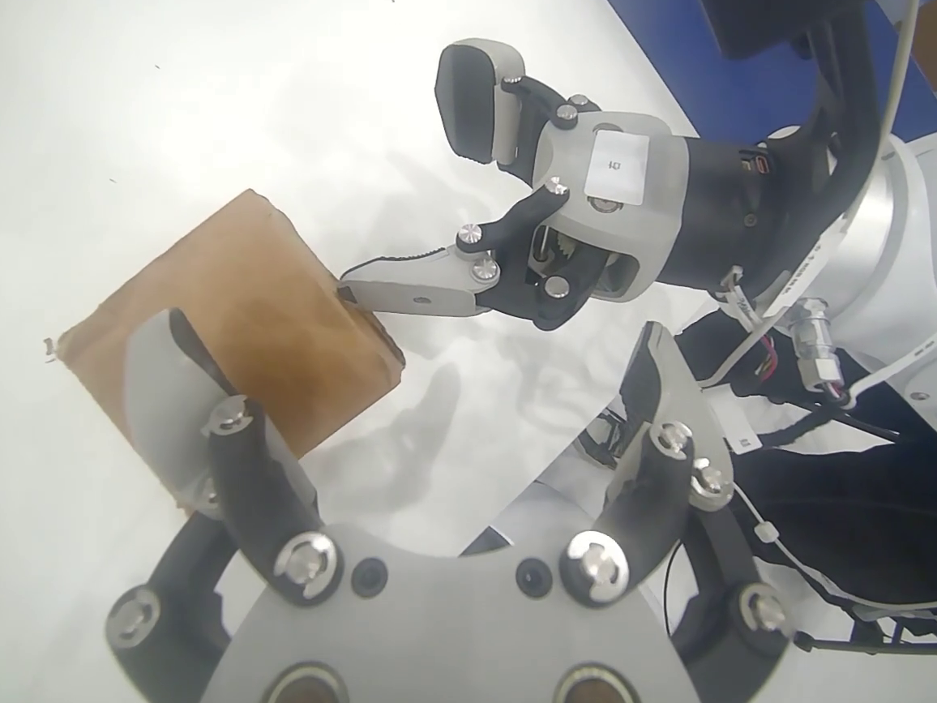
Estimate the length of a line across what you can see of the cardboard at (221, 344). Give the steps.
True span ≈ 7.6 cm
Opposite edges: (154, 261), (308, 450)
Span in the image = √((308 - 154)² + (450 - 261)²) = 244 px
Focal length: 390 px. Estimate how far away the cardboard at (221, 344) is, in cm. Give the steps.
Depth = focal length × true span / span in the image = 390 × 7.6 / 244 = 12.1 cm
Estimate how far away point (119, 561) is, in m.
0.16
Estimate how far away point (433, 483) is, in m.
0.22
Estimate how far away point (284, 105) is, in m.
0.24
